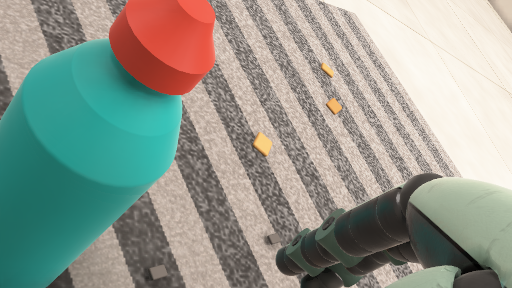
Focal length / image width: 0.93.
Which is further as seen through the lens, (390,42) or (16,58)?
(390,42)

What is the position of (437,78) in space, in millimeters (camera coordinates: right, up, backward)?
(413, 149, -1091)

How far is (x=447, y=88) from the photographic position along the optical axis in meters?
1.099

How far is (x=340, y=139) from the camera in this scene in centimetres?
58.8

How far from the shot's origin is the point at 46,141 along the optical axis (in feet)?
0.549

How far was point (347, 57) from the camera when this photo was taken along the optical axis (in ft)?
2.497

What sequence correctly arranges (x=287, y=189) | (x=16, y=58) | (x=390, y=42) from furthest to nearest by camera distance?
(x=390, y=42) → (x=287, y=189) → (x=16, y=58)

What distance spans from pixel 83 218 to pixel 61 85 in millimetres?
56

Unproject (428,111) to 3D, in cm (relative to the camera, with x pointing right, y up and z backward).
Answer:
(32.8, 6.2, -91.2)

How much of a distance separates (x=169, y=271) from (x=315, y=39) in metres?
0.486

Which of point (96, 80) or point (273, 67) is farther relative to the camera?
point (273, 67)

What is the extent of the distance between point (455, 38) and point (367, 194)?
3.748 ft

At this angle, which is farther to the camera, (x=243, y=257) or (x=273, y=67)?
(x=273, y=67)

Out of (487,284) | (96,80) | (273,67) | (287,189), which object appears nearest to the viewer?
(487,284)

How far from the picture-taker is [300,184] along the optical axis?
1.565ft

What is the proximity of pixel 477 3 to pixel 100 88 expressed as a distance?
2639 millimetres

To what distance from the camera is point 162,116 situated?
0.177 meters

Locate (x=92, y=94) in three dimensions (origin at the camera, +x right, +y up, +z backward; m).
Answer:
(-0.056, 0.017, -0.165)

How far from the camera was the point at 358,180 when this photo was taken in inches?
22.02

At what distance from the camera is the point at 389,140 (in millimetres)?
685

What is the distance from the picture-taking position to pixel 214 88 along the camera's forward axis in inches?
18.61

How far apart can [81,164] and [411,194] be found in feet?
0.370

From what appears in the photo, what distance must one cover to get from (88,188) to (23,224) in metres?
0.041
